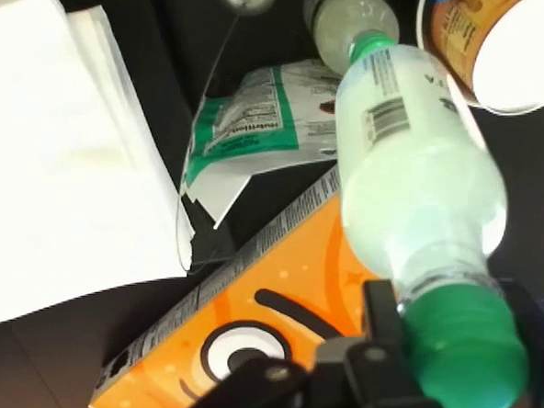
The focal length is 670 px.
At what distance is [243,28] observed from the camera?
478mm

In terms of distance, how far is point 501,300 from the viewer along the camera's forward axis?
0.15m

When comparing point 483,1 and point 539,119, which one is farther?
point 539,119

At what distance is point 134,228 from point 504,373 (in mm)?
337

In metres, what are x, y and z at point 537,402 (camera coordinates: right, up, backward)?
(0.055, -0.041, -0.133)

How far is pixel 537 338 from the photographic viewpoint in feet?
0.43

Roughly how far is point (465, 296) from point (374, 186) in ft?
0.20

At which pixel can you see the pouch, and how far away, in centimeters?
(259, 117), 36.8 centimeters

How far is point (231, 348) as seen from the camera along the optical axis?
0.53 meters

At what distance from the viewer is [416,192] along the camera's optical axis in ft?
0.62

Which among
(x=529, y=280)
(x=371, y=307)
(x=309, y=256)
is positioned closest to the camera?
(x=371, y=307)

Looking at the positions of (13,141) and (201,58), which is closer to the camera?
(13,141)

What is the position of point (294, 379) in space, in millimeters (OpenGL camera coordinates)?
(4, -31, -117)

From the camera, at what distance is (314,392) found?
12.1cm

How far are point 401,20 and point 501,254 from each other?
22.5 cm

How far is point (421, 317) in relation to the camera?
0.14 meters

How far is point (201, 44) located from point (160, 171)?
0.10 metres

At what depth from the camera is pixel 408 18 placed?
0.48 m
